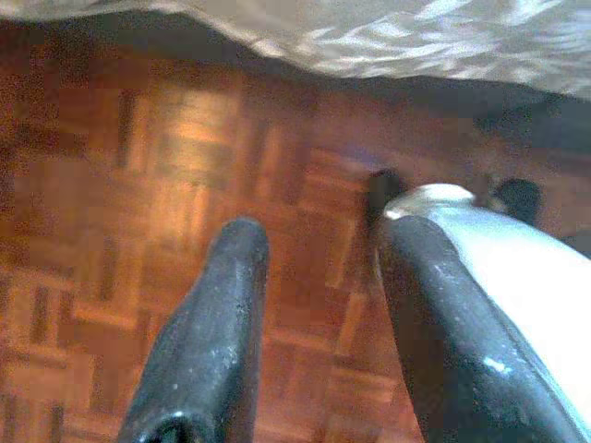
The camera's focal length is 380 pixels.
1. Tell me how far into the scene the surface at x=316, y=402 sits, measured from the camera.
Somewhere near 71.6 cm.
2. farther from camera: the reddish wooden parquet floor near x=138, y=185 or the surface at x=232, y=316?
It's the reddish wooden parquet floor near x=138, y=185.
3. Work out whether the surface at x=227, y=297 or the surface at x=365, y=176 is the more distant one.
I think the surface at x=365, y=176.
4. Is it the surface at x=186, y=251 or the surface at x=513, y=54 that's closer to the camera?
the surface at x=513, y=54
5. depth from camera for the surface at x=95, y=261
I'd estimate 68.3 cm.
